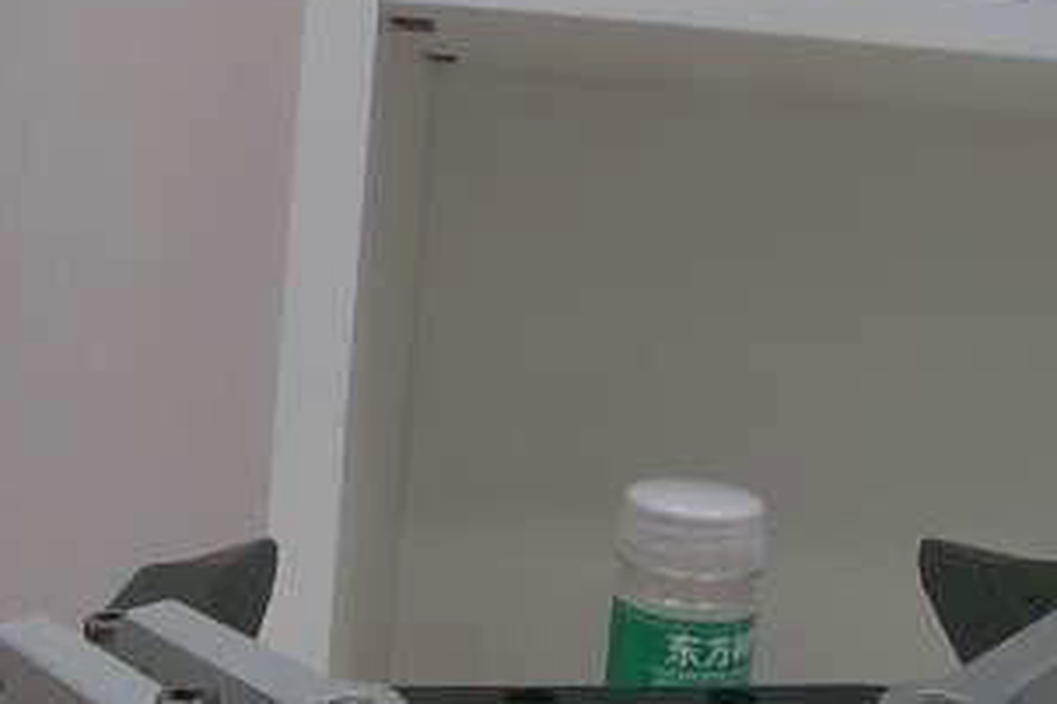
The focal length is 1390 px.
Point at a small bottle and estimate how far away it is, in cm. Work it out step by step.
Position in the image: (691, 586)
Edge pixels: (617, 579), (756, 594)
Apparent size = √((756 - 617)² + (594 - 579)²) = 140 px
Actual size ≈ 3.7 cm
Distance = focal length · actual size / apparent size = 1390 · 3.7 / 140 = 36.7 cm
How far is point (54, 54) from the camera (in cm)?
58.6
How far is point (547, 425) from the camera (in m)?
0.58
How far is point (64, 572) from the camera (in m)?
0.60
